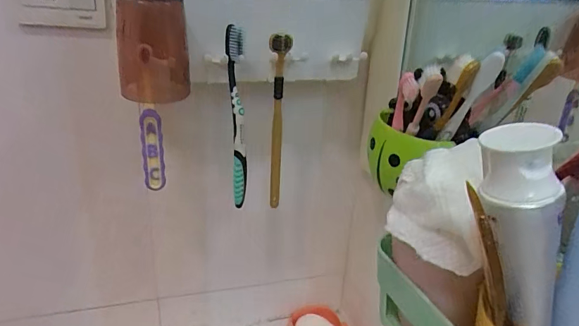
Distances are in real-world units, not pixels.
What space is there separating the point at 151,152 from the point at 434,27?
32.7 centimetres

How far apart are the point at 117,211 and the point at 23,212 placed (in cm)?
11.0

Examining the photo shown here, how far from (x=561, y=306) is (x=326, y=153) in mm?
368

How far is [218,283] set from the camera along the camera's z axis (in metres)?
0.596

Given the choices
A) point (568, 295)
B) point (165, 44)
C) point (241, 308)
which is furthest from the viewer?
point (241, 308)

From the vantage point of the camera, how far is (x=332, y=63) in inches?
16.56

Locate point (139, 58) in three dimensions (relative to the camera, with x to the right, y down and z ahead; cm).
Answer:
(-13.3, -9.2, 35.7)

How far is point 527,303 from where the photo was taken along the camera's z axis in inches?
7.44

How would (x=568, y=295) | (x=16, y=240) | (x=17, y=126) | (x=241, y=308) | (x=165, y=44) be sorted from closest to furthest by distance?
(x=568, y=295), (x=165, y=44), (x=17, y=126), (x=16, y=240), (x=241, y=308)

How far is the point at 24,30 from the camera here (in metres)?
0.409

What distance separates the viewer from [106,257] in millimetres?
532

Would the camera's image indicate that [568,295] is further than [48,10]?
No

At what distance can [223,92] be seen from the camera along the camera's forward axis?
0.434 m

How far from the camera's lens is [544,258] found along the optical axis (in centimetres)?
17.9

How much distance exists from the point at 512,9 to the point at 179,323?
23.58 inches

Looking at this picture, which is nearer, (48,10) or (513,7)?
(48,10)

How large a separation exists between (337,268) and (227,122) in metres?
0.307

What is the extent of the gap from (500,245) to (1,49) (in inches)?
18.83

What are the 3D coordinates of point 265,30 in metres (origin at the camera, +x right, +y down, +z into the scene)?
(-0.031, -0.164, 0.509)

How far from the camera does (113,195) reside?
500 millimetres

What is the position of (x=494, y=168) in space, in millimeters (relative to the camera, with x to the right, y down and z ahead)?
(89, 3, 181)

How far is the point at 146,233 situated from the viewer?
535 millimetres

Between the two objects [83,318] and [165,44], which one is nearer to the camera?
[165,44]
